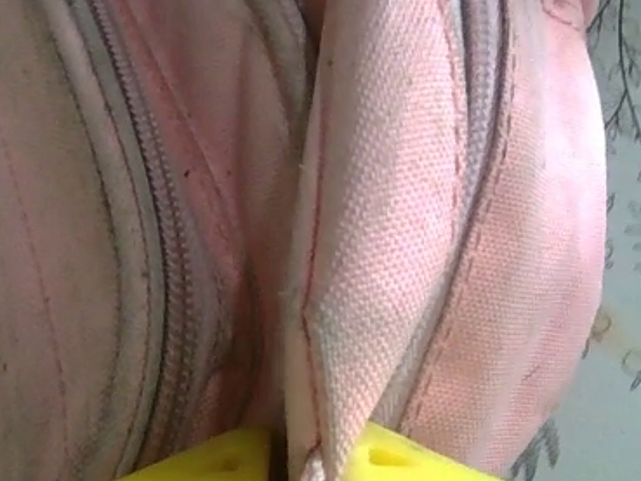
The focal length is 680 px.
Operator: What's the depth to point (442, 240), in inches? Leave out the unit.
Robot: 3.5
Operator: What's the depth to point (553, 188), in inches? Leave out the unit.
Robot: 4.4
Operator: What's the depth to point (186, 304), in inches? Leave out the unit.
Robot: 4.8
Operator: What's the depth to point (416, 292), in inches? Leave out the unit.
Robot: 3.4
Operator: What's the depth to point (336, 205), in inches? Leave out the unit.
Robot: 3.2
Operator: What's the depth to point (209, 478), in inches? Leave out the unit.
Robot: 3.0
